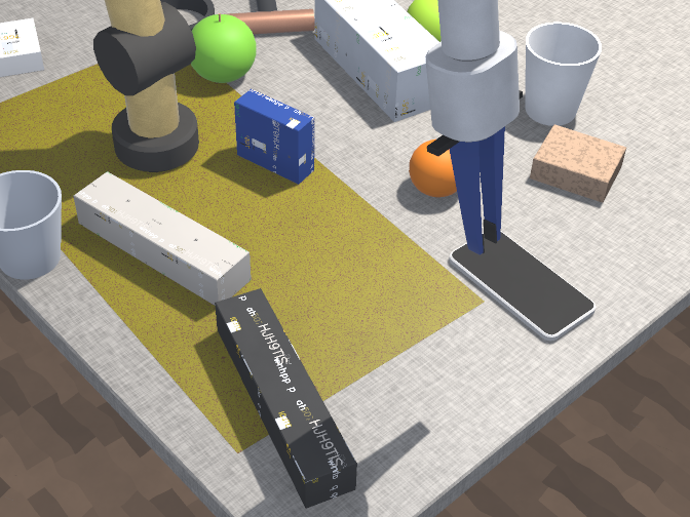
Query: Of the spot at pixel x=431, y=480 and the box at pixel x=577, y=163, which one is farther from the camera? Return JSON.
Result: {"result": "box at pixel x=577, y=163"}
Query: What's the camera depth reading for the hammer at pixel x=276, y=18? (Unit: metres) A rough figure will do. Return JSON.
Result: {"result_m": 1.4}
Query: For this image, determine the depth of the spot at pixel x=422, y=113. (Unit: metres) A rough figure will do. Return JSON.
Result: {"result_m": 1.3}
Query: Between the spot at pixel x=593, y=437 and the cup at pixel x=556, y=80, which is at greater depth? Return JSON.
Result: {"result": "spot at pixel x=593, y=437"}
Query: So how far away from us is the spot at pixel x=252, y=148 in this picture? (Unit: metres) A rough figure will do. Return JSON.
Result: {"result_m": 1.2}
